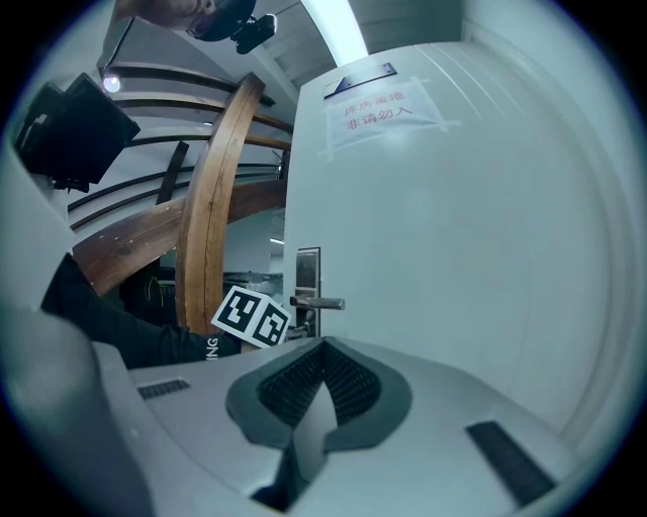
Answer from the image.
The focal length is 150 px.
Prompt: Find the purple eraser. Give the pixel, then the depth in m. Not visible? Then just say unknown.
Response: unknown

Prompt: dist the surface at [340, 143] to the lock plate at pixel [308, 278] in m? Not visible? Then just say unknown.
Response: The distance is about 0.378 m.

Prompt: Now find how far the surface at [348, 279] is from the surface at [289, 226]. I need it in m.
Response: Straight line: 0.229 m.

